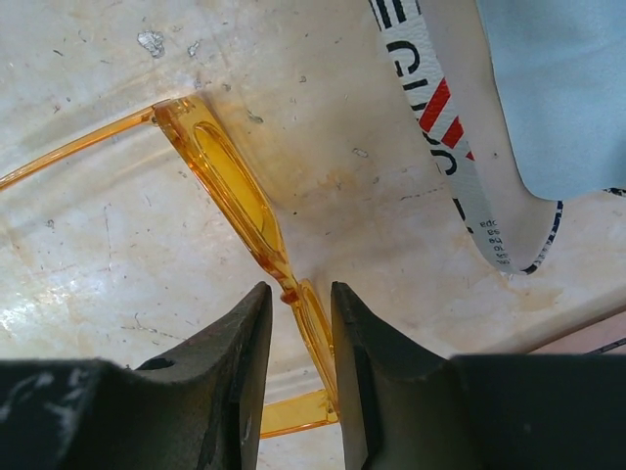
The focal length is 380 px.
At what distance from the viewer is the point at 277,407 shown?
0.184 m

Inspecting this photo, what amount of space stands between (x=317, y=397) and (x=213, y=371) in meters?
0.127

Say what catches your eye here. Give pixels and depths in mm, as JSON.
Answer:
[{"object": "orange sunglasses", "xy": [231, 186], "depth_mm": 123}]

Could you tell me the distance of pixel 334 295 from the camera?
13.4cm

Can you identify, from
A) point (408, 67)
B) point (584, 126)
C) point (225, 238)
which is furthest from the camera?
point (225, 238)

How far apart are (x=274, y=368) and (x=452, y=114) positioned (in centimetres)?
15.5

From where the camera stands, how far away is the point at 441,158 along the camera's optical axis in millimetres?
105

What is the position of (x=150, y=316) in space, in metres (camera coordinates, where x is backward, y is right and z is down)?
(-0.186, -0.079, 0.038)

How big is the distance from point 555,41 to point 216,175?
0.111 m

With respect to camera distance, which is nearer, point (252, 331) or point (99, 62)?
point (252, 331)

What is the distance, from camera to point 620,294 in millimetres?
180

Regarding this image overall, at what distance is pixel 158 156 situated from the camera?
0.151 meters

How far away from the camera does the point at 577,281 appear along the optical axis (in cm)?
17.7

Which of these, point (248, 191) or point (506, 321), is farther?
point (506, 321)

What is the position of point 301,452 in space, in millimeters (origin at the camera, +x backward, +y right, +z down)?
(-231, -7, 130)

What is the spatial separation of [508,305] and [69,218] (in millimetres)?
203

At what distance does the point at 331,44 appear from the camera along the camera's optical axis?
134mm

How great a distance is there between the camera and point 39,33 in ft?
0.434
